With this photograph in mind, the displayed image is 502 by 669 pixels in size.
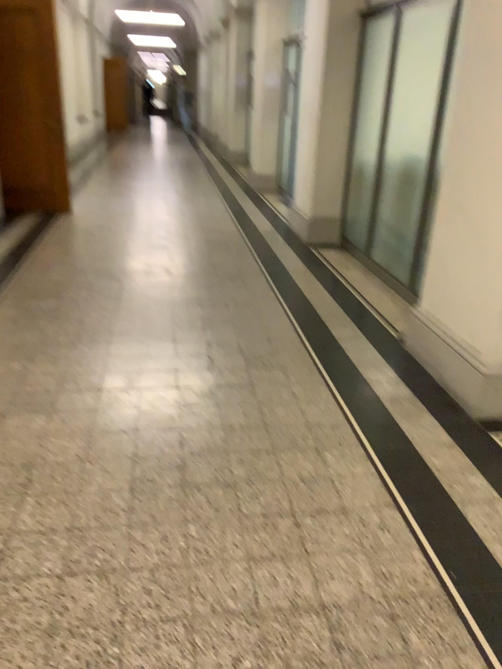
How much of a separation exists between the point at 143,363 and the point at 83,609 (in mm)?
1641

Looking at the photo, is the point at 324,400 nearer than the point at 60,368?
Yes

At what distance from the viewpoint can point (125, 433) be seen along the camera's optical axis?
2.53 metres

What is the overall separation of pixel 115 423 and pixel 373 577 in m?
1.35

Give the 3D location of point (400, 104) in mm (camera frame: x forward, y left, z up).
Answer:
(4391, -1164, 1795)

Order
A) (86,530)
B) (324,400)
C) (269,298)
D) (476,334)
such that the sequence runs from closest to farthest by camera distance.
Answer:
(86,530) → (476,334) → (324,400) → (269,298)

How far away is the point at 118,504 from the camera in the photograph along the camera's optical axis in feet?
6.88

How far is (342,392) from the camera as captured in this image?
2.98m

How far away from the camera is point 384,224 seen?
477 cm

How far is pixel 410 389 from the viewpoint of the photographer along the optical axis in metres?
3.03

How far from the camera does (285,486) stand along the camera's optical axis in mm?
2236

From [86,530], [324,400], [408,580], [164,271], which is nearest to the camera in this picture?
[408,580]

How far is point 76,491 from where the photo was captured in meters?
2.15

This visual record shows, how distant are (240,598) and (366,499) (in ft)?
2.24

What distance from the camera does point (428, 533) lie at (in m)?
2.03

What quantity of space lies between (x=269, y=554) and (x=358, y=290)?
3.00m

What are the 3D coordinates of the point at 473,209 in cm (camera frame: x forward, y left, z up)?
(274, -108, 61)

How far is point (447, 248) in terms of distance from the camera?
302 cm

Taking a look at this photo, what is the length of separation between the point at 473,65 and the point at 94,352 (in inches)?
99.4

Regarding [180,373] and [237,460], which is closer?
[237,460]

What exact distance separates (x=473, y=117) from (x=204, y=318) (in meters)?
2.03

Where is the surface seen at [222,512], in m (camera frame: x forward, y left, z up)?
(2.08, 0.11, -0.67)

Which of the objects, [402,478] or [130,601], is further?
[402,478]
